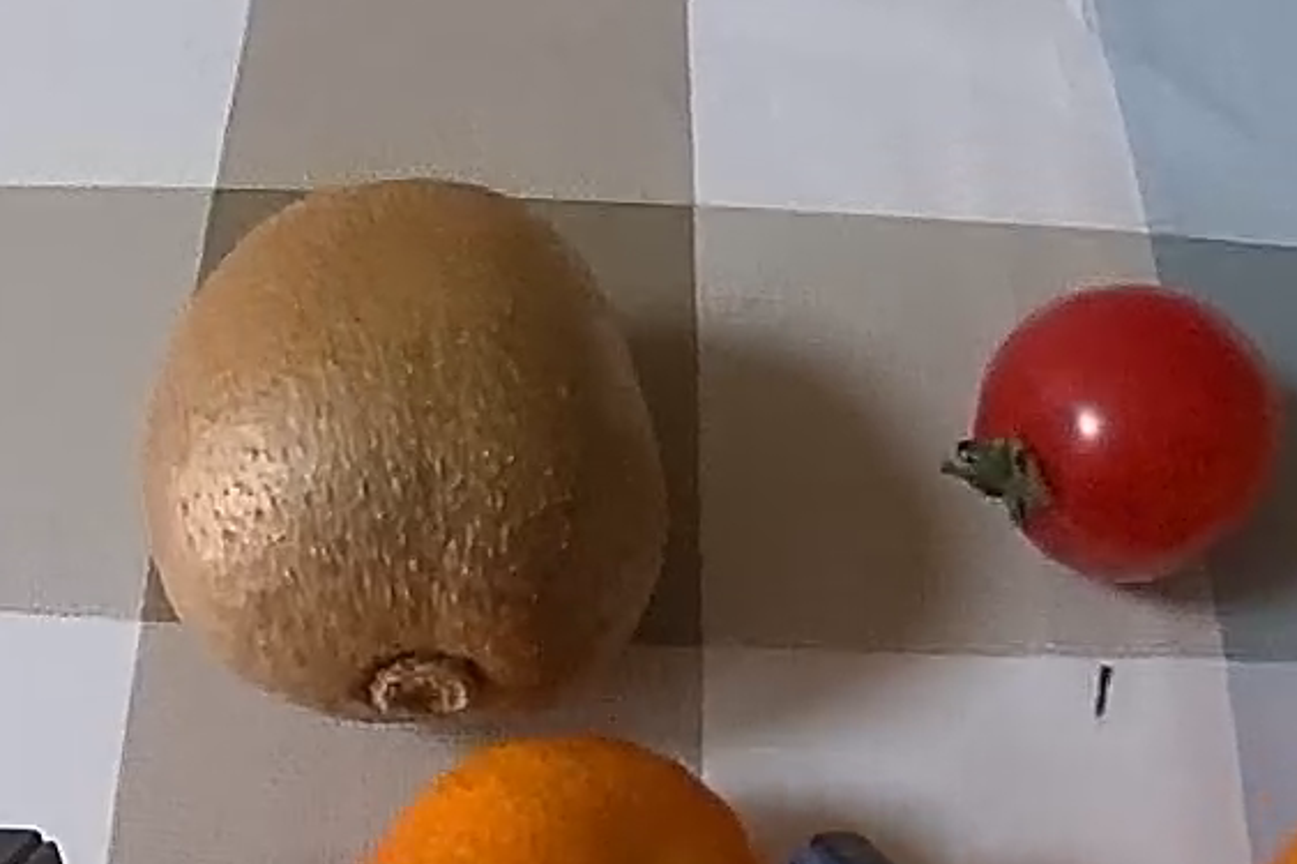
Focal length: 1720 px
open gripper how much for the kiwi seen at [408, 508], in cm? Around 4.9 cm across.
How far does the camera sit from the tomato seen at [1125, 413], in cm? Around 17.4 cm.
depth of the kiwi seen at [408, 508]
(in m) Maybe 0.152 m.
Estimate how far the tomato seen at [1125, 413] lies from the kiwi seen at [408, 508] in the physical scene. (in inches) 3.1 in or so.
